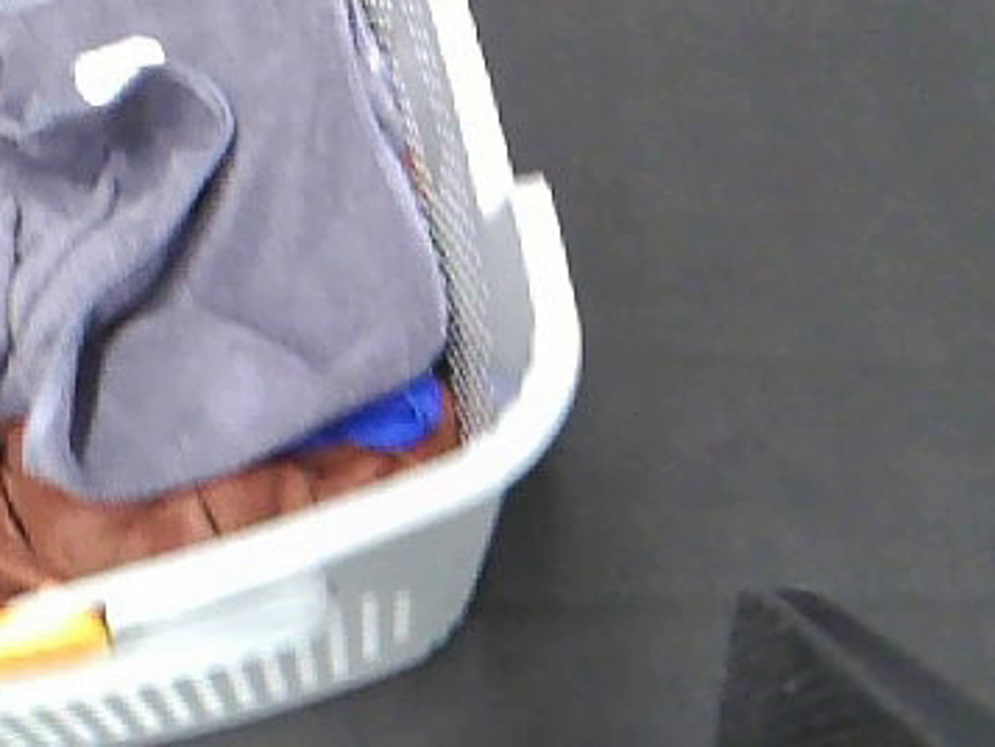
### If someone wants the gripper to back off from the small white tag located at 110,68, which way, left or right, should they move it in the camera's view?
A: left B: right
B

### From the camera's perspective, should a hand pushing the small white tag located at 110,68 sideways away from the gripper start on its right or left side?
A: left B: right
B

